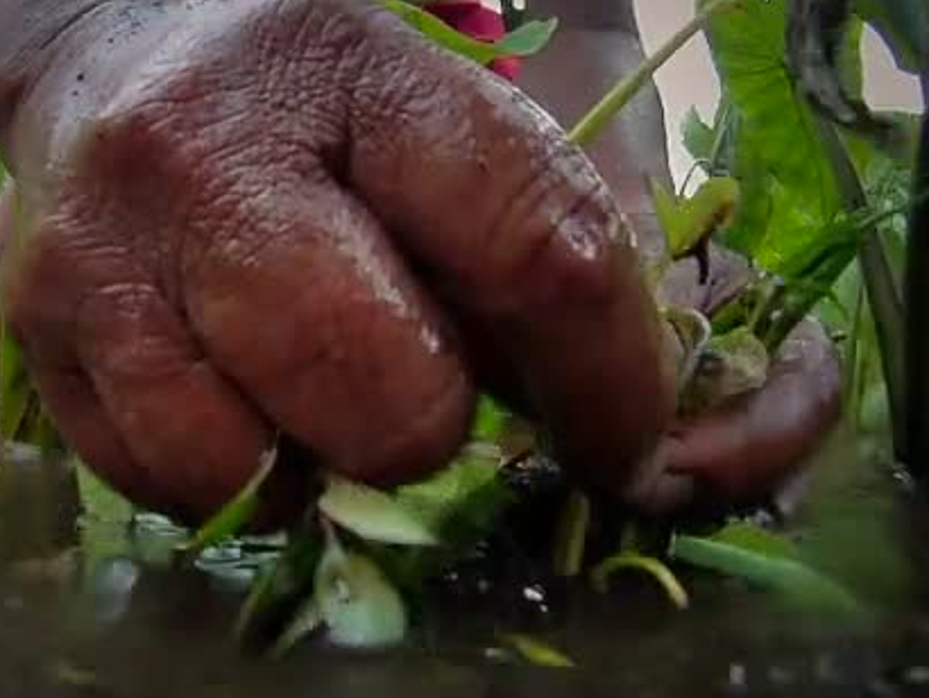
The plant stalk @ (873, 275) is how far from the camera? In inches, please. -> Looks like 36.0 inches.
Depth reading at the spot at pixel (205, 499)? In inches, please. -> About 22.4 inches from the camera.
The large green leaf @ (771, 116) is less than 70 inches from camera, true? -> Yes
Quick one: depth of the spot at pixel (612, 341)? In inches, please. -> 22.4 inches from the camera.
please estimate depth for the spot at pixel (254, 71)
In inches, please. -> About 22.4 inches from the camera.
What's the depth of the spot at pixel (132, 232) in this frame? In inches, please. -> Looks like 22.4 inches.
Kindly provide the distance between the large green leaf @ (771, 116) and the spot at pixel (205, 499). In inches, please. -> ~26.6 inches
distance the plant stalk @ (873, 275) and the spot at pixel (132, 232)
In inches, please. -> It comes to 17.6 inches.
